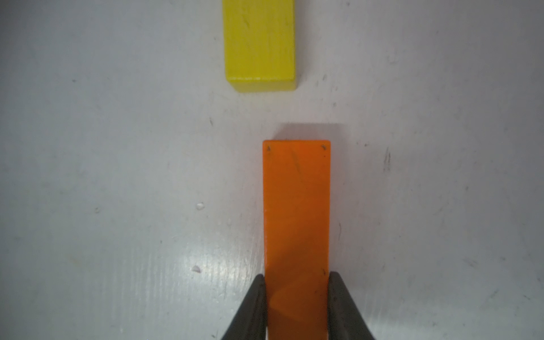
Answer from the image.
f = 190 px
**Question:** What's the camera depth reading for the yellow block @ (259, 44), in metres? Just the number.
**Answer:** 0.072

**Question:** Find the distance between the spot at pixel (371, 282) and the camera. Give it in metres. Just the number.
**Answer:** 0.094

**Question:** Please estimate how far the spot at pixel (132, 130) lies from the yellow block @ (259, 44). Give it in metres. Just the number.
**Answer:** 0.071

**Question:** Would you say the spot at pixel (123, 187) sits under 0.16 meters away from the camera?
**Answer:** Yes.

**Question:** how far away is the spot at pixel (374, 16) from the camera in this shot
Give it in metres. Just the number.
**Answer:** 0.084

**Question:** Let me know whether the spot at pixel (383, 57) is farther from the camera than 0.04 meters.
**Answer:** Yes.

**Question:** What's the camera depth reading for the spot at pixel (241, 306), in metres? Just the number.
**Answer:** 0.074

